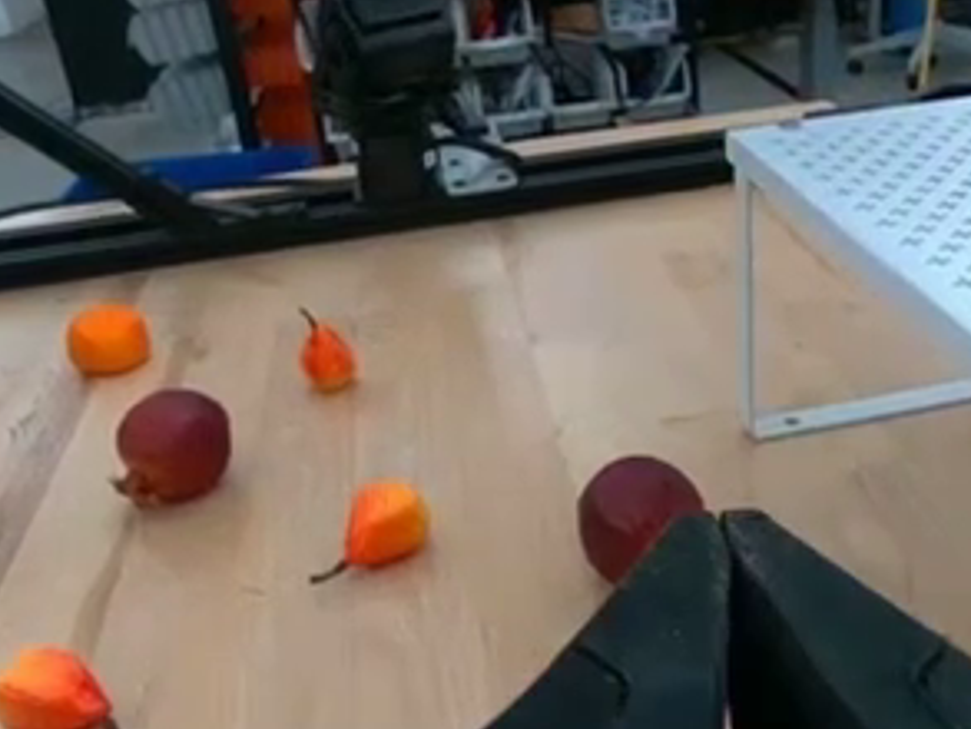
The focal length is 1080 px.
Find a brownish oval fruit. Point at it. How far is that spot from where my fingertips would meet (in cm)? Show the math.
Where the fingertips would meet: pixel (712, 552), depth ≈ 10.9 cm
Brownish oval fruit: pixel (173, 435), depth ≈ 45.9 cm
Ahead = object depth - fingertip depth = 45.9 - 10.9 = 35.0 cm
Right of the fingertips ≈ -19.6 cm
Down from the fingertips ≈ 1.0 cm
Total distance = √(ahead² + right² + down²) = √(35.0² + (-19.6)² + 1.0²) = 40.1 cm
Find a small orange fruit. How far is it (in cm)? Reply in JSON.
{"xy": [107, 333], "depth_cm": 58.7}
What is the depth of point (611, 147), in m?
0.839
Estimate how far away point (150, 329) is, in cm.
64.7
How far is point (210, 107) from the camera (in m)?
2.786
